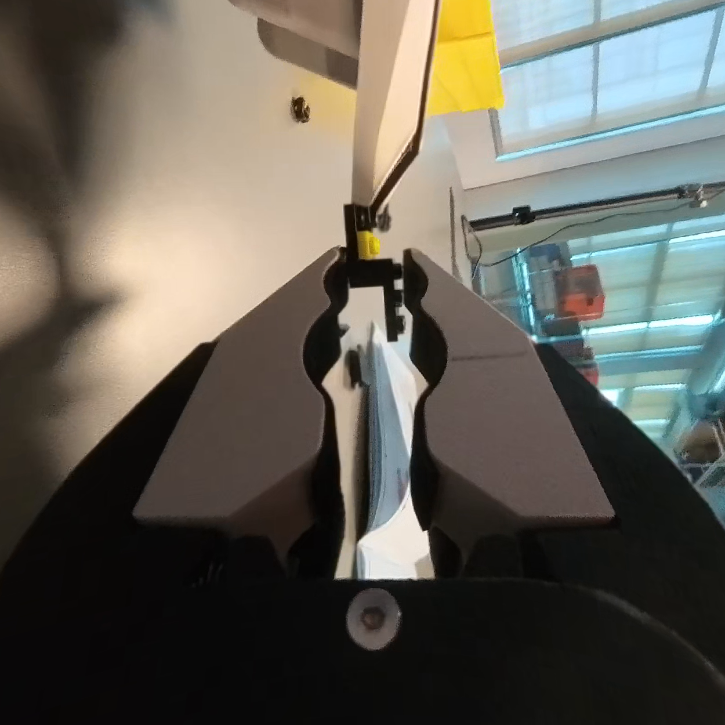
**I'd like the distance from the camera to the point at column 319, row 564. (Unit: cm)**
21.2 cm, roughly.

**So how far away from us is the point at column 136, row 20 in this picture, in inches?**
Around 5.2 in.

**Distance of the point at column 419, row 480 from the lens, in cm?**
The camera is 8.1 cm from the point at column 419, row 480.

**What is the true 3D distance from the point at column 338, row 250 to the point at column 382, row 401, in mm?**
Close to 169 mm.

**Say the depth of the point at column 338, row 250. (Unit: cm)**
Around 12.8 cm.

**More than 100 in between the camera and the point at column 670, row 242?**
yes

